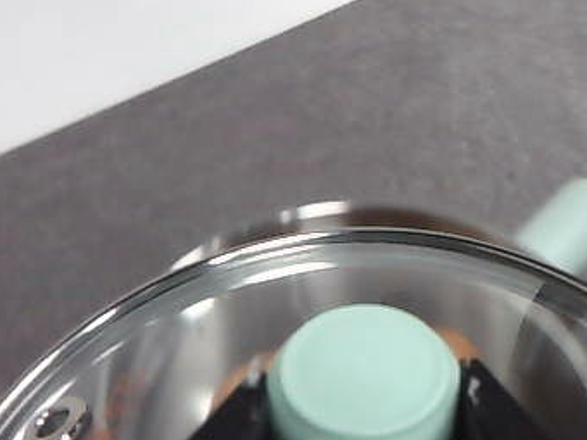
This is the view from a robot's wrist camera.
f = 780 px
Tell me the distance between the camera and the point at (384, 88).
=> 25.9 inches
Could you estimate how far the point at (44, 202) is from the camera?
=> 21.6 inches
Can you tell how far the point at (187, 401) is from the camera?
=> 7.2 inches
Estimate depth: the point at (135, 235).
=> 20.4 inches
